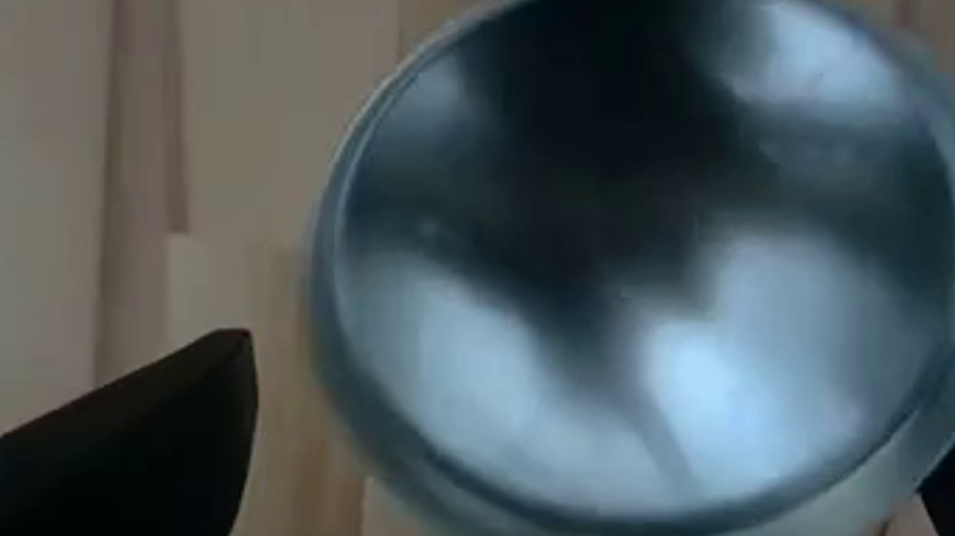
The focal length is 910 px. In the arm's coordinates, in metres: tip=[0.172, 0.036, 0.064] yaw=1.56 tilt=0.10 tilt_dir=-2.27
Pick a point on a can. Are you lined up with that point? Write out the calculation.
Can: at (655, 262)
Where the gripper would land: (598, 386)
Gap right in the image ~ 0.006 m
Gap up in the image ~ 0.022 m
Image right, in the arm's axes = (cos(yaw), sin(yaw)) = (cos(1.56), sin(1.56)) = (0.011, 1.000)
Image up, in the arm's axes = (-sin(yaw), cos(yaw)) = (-1.000, 0.011)
Move = gap right * image right + gap up * image up = 0.006 * (0.011, 1.000) + 0.022 * (-1.000, 0.011) = (-0.022, 0.006) m
Goal = tip + move = (0.172, 0.036) + (-0.022, 0.006) = (0.150, 0.042) m
Length of the move = sqrt((-0.022)**2 + 0.006**2) = 0.023 m
Lined up (within 0.02 m)? 0.023 >= 0.02, so no
